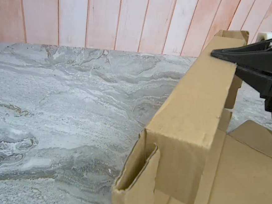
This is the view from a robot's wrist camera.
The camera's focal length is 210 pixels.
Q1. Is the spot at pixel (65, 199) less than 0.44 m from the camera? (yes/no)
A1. yes

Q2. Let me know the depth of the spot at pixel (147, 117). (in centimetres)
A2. Close to 40.2 cm.

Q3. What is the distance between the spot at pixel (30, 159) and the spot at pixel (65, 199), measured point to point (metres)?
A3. My estimate is 0.075 m.

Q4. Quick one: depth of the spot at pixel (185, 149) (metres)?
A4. It's 0.142 m away.

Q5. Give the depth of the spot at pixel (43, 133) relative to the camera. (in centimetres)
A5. Close to 31.8 cm.

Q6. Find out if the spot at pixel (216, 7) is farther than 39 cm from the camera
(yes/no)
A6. yes

